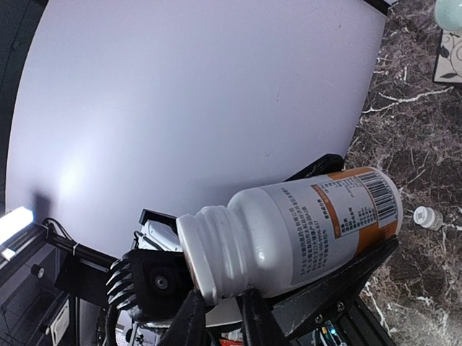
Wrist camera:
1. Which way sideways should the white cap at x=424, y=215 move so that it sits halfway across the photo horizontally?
Left.
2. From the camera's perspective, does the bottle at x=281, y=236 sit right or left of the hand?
Right.
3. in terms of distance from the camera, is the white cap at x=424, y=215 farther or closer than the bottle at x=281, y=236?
Farther.
